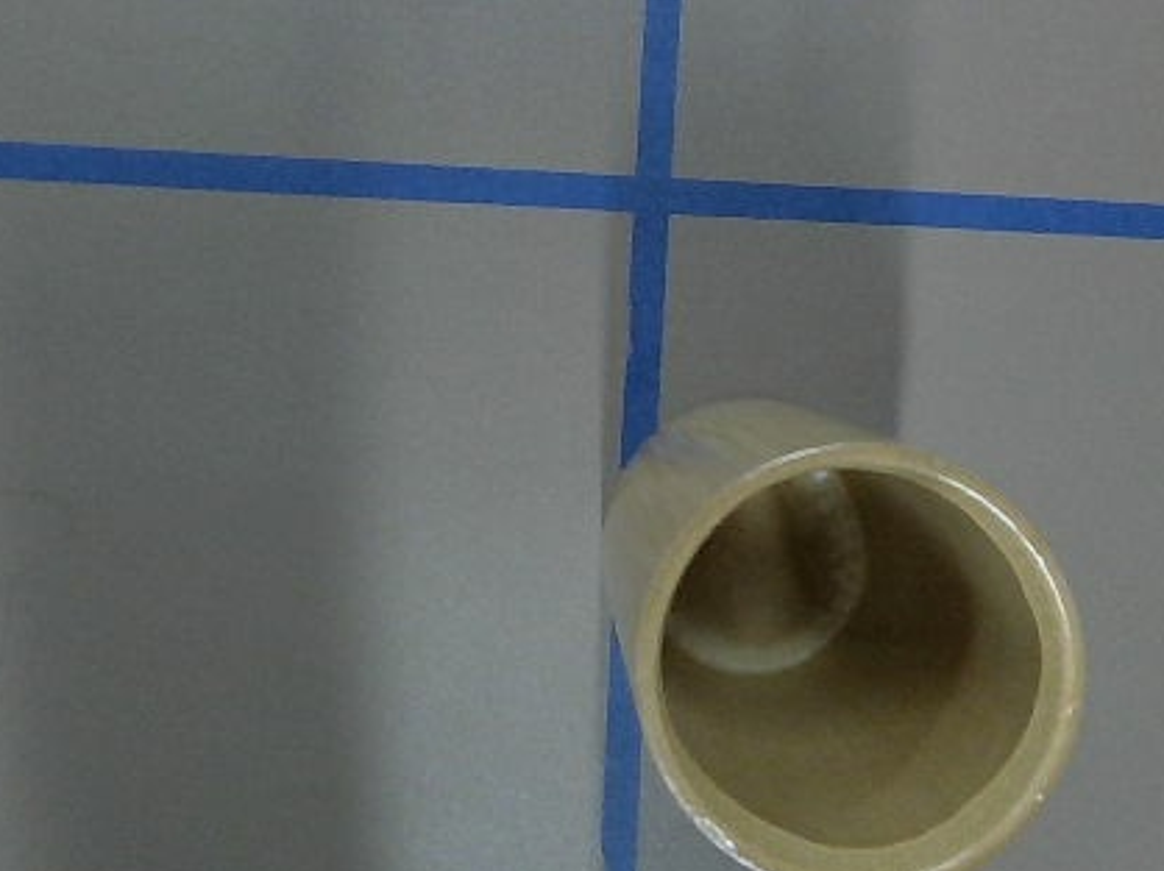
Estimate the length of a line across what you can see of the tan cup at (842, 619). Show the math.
Actual span ~ 7.9 cm
Edge pixels: (752, 866), (905, 448)
Apparent span = sqrt((905 - 752)**2 + (866 - 448)**2) = 445 px
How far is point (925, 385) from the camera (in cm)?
36.2
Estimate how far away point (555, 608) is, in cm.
35.6
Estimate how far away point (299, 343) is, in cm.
35.2
